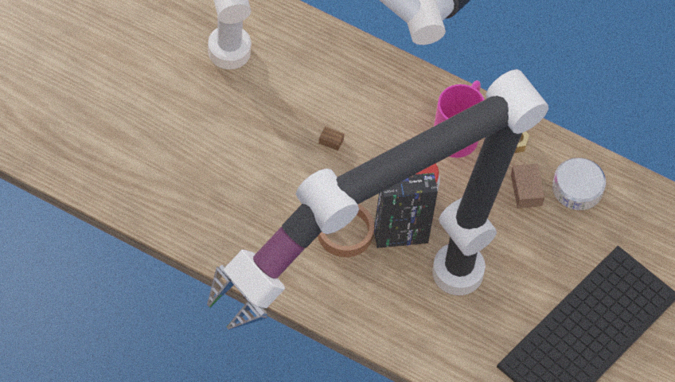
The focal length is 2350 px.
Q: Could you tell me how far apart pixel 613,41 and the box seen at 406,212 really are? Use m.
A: 1.59
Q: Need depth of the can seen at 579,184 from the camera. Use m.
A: 3.86
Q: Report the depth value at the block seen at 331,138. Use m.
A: 3.89
